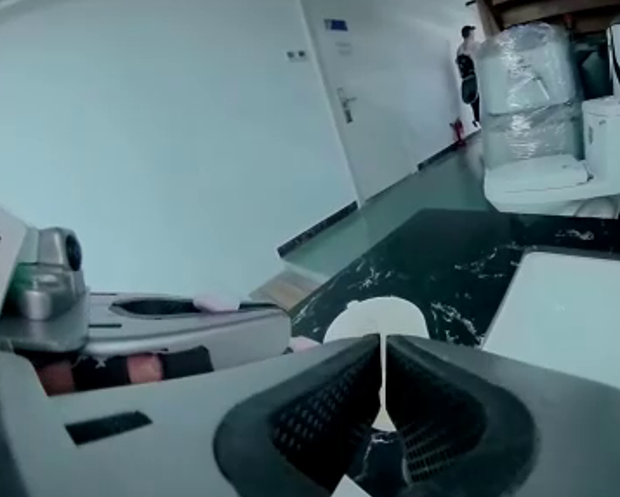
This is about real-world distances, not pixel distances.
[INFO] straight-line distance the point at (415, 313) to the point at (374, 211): 232.9 cm
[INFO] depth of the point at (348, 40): 219.1 cm
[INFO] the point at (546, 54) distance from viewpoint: 71.1 cm
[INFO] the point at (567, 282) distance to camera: 25.4 cm
